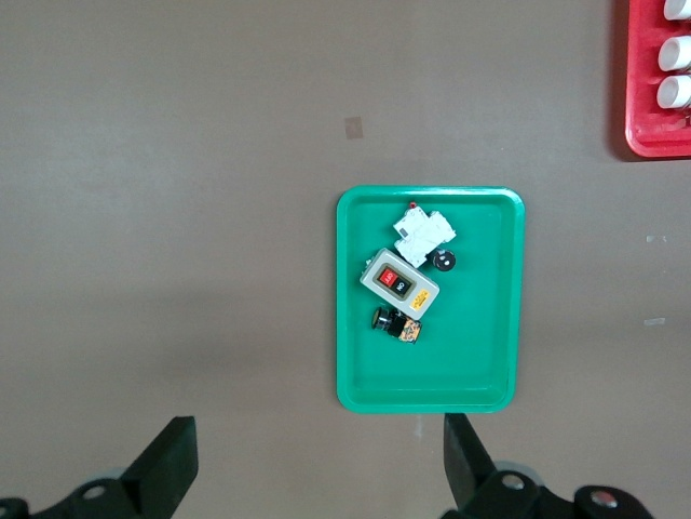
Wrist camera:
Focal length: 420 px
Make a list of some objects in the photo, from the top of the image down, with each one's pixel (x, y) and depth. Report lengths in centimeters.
red plastic tray: [652, 131]; 59.2 cm
white circuit breaker: [421, 234]; 57.3 cm
black round knob: [443, 260]; 56.6 cm
green plastic tray: [463, 359]; 62.9 cm

